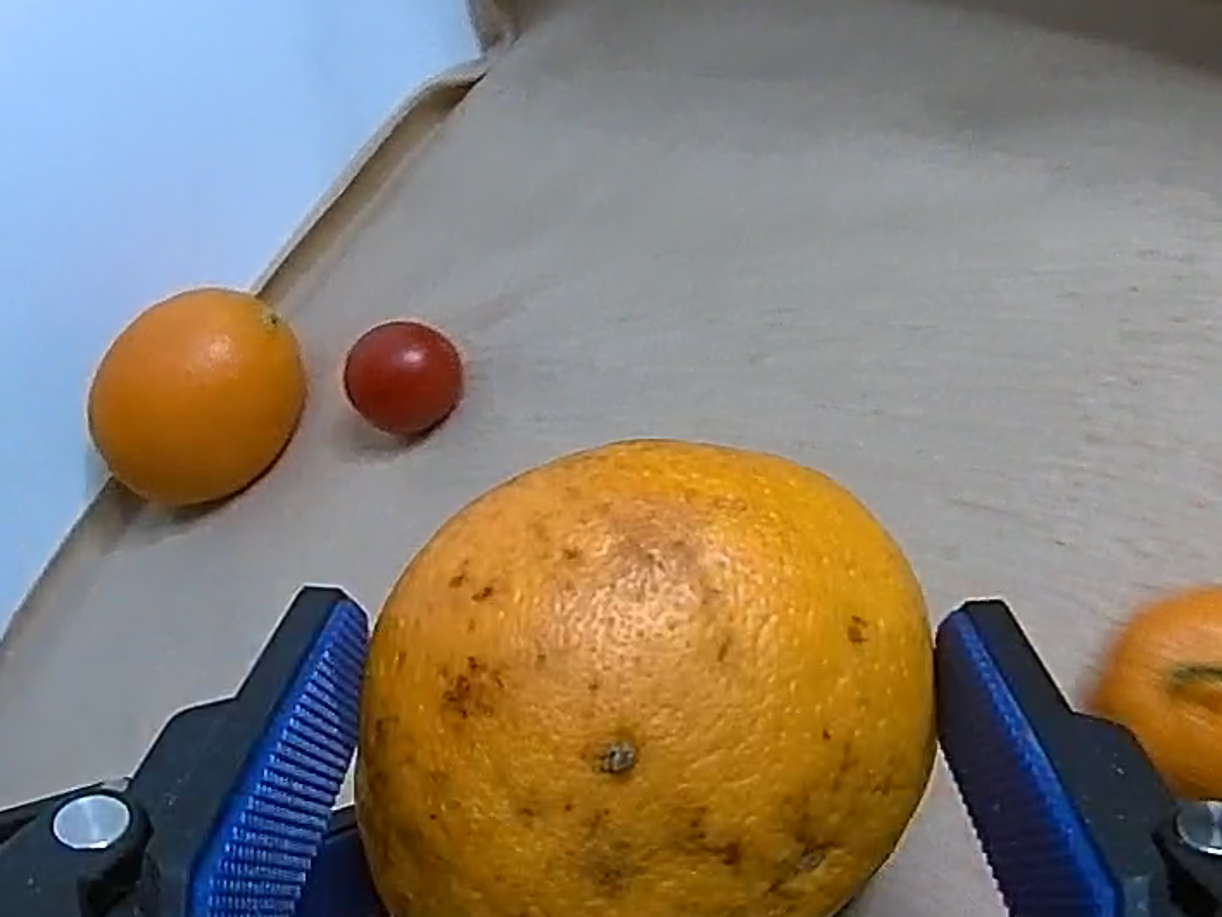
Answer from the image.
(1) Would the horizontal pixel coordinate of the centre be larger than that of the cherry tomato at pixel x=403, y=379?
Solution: yes
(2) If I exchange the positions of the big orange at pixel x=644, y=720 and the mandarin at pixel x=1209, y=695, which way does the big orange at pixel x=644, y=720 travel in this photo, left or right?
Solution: right
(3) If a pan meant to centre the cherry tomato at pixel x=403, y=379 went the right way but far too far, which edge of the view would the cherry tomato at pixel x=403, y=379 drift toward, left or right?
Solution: right
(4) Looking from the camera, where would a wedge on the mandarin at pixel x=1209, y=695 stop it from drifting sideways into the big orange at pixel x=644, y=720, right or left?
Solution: left
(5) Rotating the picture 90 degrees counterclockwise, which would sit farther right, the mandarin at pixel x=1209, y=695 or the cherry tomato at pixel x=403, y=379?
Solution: the mandarin
